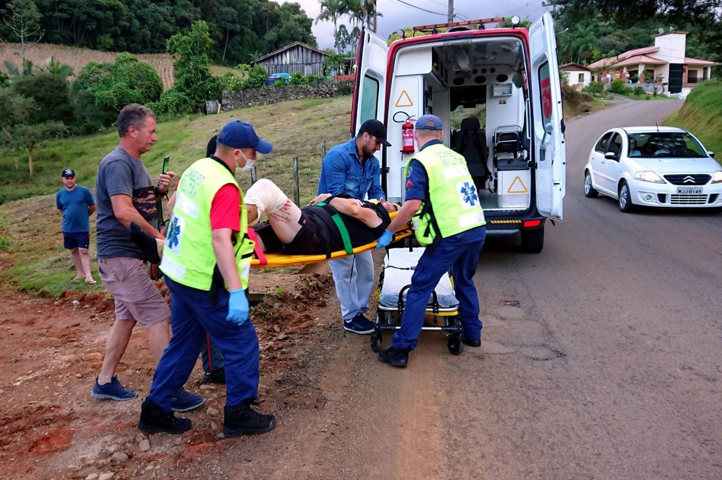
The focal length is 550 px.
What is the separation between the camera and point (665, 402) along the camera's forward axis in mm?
3572

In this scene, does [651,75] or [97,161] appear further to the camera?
[651,75]

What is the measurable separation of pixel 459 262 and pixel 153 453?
101 inches

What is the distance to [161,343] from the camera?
371 centimetres

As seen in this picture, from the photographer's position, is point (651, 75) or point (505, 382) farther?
point (651, 75)

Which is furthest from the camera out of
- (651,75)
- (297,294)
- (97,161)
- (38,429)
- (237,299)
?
(651,75)

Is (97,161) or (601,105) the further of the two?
(601,105)

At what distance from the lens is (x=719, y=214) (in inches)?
393

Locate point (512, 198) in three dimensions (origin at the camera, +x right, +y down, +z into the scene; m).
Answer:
(1.95, -0.53, 7.09)

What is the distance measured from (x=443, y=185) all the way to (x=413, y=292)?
84 centimetres

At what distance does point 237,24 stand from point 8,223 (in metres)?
59.6

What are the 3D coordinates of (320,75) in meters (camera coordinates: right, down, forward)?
(-2.92, -11.98, 40.25)

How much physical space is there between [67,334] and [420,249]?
3944 millimetres

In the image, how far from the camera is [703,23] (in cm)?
1270

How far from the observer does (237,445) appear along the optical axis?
321cm

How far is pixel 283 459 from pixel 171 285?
1164mm

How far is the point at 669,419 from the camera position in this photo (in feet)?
11.0

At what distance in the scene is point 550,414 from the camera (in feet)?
11.5

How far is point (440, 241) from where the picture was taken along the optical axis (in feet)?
13.5

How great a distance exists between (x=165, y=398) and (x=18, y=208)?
1906 centimetres

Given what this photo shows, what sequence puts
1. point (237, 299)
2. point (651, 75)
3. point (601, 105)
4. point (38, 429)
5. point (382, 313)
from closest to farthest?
point (237, 299)
point (38, 429)
point (382, 313)
point (601, 105)
point (651, 75)

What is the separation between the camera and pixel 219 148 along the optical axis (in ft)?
10.2

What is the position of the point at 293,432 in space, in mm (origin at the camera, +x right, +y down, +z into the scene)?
(-409, 1175, 3367)
